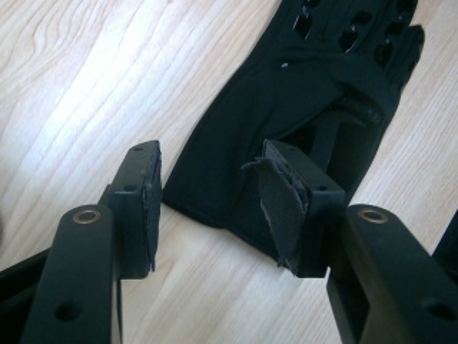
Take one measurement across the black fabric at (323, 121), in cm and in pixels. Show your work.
Physical size ~ 9.4 cm
Edges: (237, 72), (373, 150)
Apparent size = sqrt((373 - 237)**2 + (150 - 72)**2) = 157 px
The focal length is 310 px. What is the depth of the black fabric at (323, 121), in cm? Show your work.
Depth = focal length * physical size / apparent size = 310 * 9.4 / 157 = 18.6 cm
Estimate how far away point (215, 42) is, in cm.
21.0
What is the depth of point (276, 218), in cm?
9.7
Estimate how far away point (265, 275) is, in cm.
17.8
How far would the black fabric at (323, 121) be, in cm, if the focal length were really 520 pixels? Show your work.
Depth = focal length * physical size / apparent size = 520 * 9.4 / 157 = 31.1 cm
